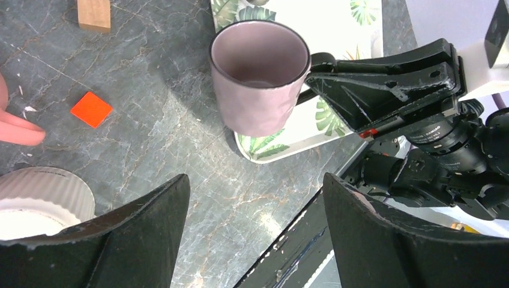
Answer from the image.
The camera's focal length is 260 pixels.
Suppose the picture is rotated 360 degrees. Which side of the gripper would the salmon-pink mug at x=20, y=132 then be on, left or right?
left

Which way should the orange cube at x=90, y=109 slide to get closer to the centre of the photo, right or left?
right

